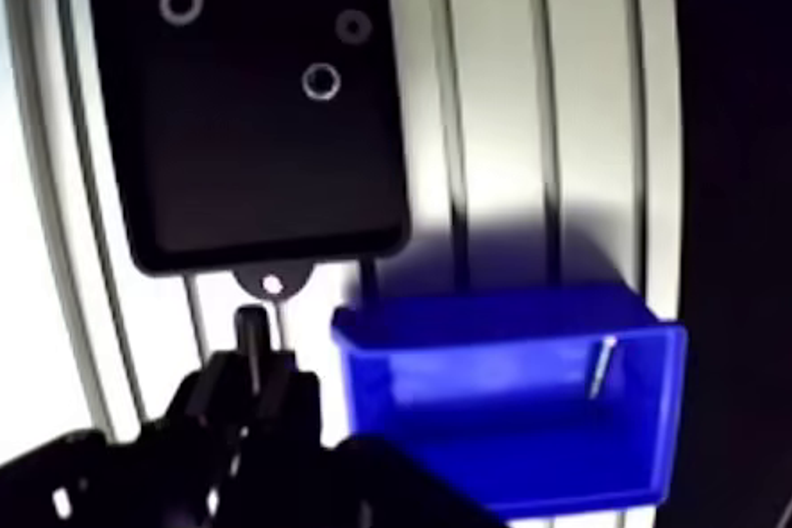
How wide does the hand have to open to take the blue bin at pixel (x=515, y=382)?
Looks like 12 centimetres.

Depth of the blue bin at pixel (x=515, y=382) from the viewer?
Its depth is about 38 centimetres.

